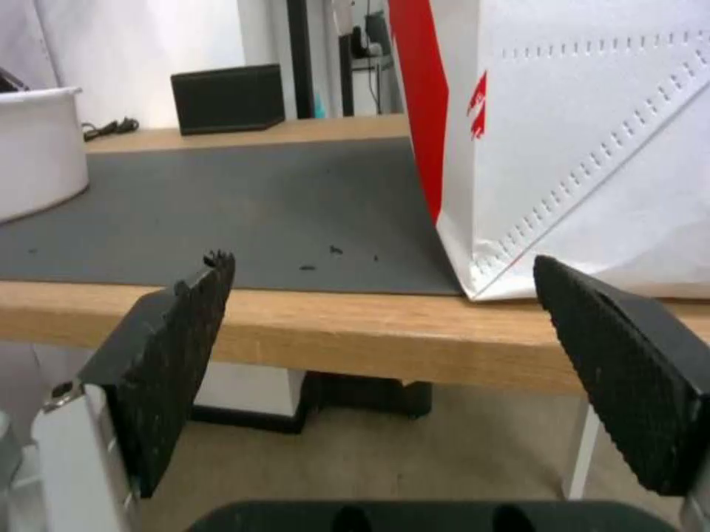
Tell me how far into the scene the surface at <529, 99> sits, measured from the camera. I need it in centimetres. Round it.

18

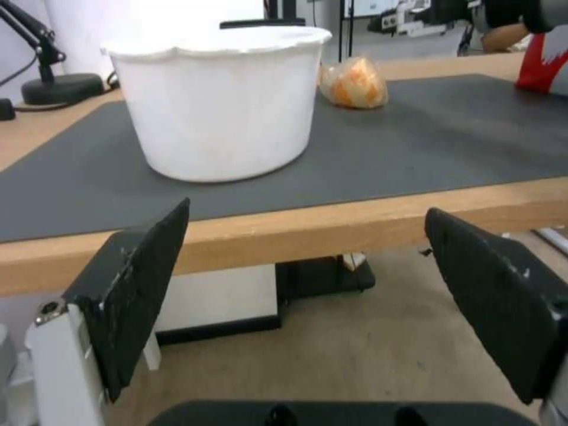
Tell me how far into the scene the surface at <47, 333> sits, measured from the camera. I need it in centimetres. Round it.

7

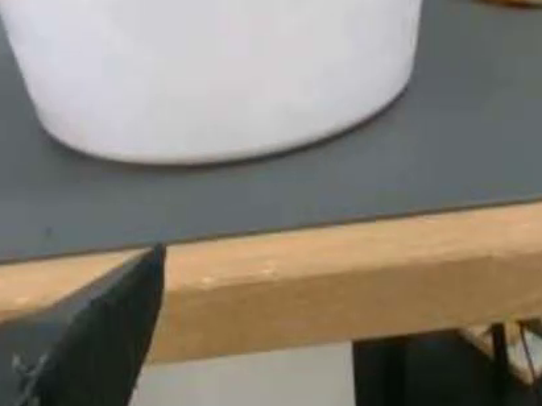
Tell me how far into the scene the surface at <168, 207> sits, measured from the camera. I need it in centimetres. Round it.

27

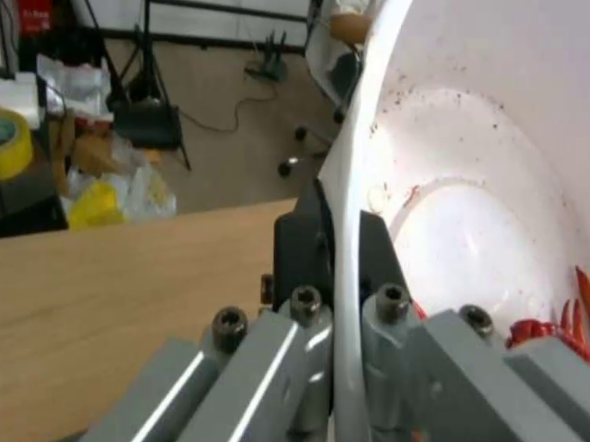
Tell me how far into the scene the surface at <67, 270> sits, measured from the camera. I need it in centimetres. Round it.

54

